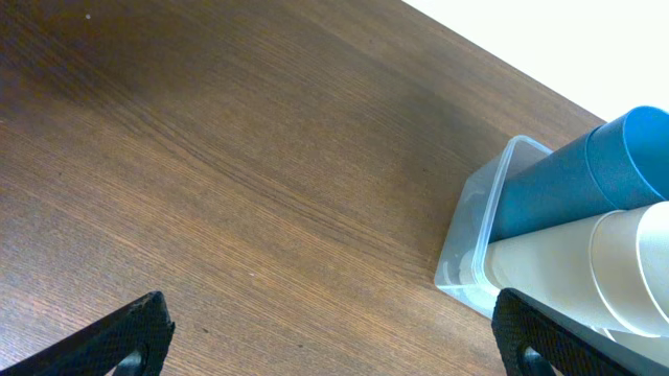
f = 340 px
distance the point at x=21, y=119 and the point at x=569, y=186
(A) 0.526 m (B) 1.100 m
A
Could you estimate how far the point at x=21, y=119 is from the camera?
(A) 0.337 m (B) 0.215 m
A
Which is the far one, the point at x=538, y=316 or the point at x=642, y=305?
(A) the point at x=538, y=316 (B) the point at x=642, y=305
B
The point at x=569, y=186 is how far from the camera?
(A) 0.626 m (B) 0.295 m (C) 0.139 m (D) 1.327 m
B
Tell me the distance from the camera to the point at x=443, y=211.
(A) 0.612 m (B) 0.430 m (C) 0.873 m (D) 0.301 m
B
